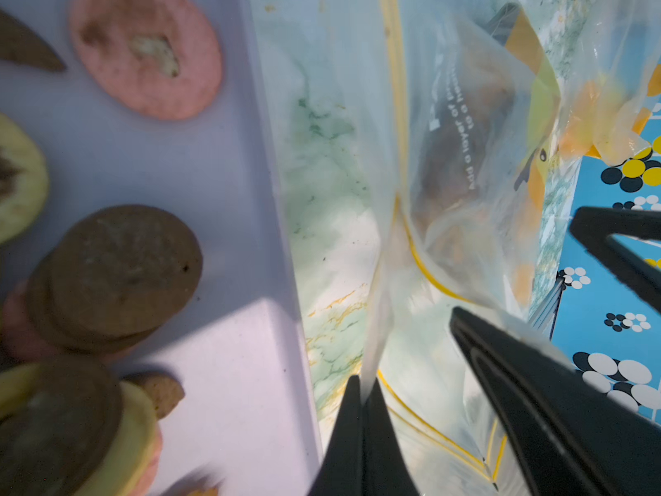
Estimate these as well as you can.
Query: What depth would a depth sensor at the camera report for point (50, 253)? Round it.
Result: around 0.07 metres
Query: What distance is there between point (103, 90) and point (64, 244)? Round it.
Result: around 0.04 metres
Query: Work out how far point (615, 135) is from the camera's viewpoint. Round it.
Result: around 0.26 metres
Query: How much is the distance from point (48, 366) to point (642, 148)? Round it.
Result: around 0.44 metres
Query: So which is further, point (642, 148) or point (64, 244)?
Result: point (642, 148)
Query: Work out how far point (615, 135) is from point (50, 253). Round it.
Result: around 0.43 metres
Query: Depth reading at point (119, 193)? Round it.
Result: around 0.08 metres
